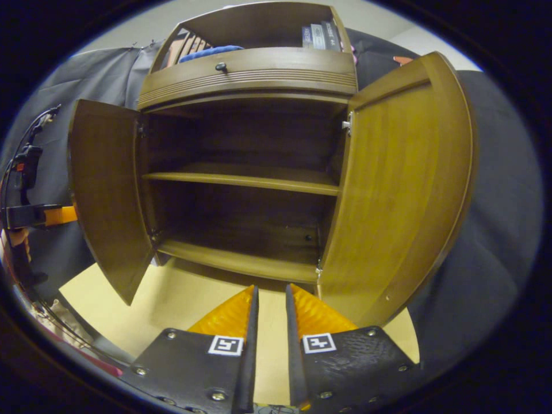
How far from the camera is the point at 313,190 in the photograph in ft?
1.285

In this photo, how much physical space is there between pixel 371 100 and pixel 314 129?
1.313 ft

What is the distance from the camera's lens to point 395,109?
0.478ft

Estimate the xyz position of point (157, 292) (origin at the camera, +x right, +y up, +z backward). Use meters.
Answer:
(-0.419, -0.343, -0.483)

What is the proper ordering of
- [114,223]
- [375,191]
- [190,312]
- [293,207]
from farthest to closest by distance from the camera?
[293,207] > [190,312] > [114,223] > [375,191]

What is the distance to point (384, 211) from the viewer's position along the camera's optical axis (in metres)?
0.188

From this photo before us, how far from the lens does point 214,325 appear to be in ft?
0.267

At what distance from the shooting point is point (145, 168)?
0.420 meters

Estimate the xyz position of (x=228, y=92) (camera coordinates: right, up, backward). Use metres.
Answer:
(-0.097, 0.279, -0.310)

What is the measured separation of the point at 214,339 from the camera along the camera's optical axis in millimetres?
62

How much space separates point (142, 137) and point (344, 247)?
584 millimetres

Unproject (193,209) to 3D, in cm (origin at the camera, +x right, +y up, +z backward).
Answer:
(-37.9, -0.9, -78.3)

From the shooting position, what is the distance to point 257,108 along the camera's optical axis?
480 millimetres

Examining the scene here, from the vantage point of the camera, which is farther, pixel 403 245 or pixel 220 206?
pixel 220 206

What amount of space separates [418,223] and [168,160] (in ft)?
2.118

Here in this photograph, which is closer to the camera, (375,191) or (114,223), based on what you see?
(375,191)

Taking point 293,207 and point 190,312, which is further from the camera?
point 293,207

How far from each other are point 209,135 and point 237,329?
2.321ft

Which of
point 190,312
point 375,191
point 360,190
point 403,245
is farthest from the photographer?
point 190,312

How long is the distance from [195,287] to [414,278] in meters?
0.647

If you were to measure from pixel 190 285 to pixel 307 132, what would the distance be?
74.5 cm

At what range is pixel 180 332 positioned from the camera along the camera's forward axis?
0.204 feet

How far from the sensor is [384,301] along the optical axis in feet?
0.466
